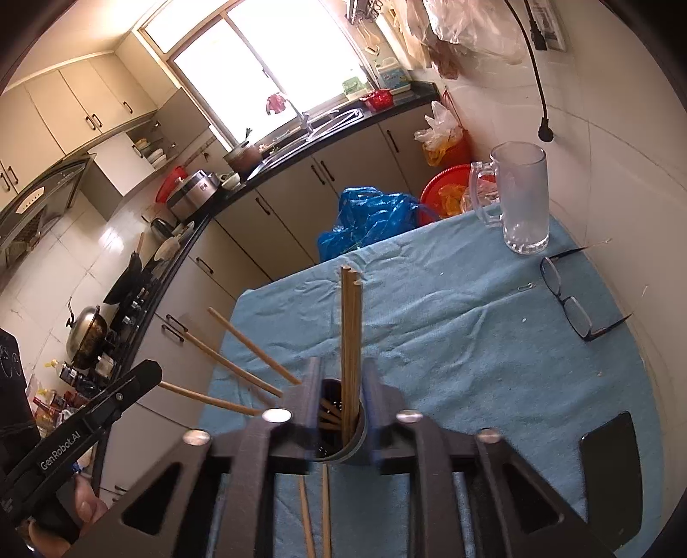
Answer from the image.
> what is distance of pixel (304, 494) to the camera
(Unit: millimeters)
258 mm
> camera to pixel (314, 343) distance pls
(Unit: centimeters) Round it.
42 cm
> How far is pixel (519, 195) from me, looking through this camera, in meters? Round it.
0.26 m
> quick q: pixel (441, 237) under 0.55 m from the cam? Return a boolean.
True
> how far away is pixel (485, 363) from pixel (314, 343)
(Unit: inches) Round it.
10 in
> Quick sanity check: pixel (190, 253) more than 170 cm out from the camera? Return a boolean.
False
